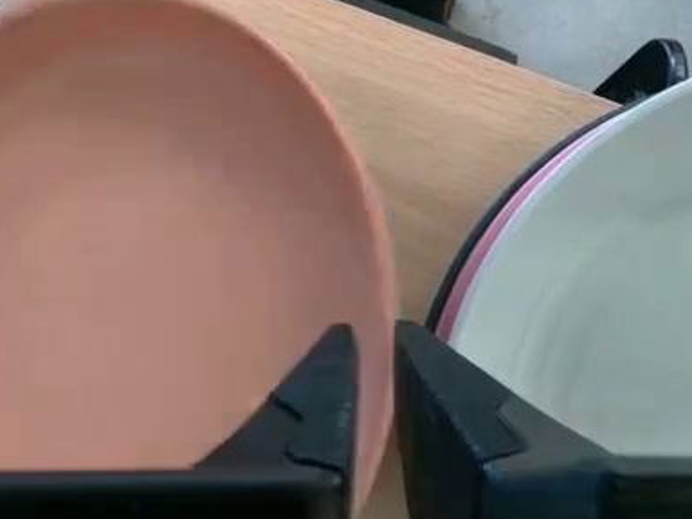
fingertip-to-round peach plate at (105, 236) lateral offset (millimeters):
left: 73
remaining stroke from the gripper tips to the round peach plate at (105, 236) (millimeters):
65
